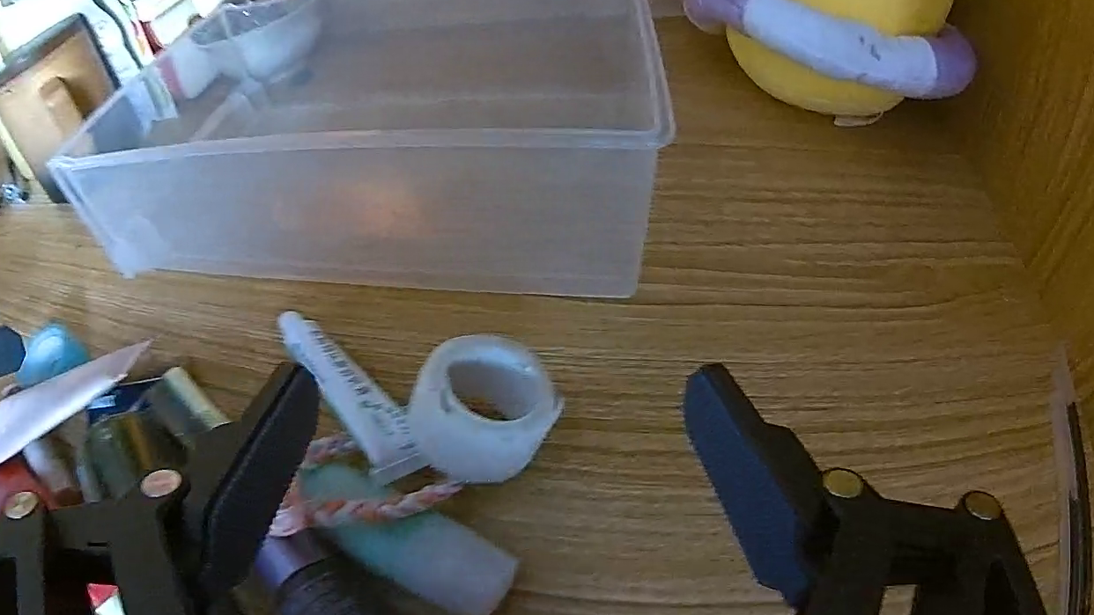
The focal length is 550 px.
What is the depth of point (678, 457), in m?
0.146
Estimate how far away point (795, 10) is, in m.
0.186
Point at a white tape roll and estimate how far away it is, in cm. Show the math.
Pixel: (496, 371)
Opposite edges: (421, 370), (539, 445)
Apparent span = √((539 - 421)² + (445 - 370)²) = 140 px
Real span ≈ 3.7 cm
Distance = focal length · real span / apparent span = 550 · 3.7 / 140 = 14.5 cm
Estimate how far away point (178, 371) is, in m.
0.151
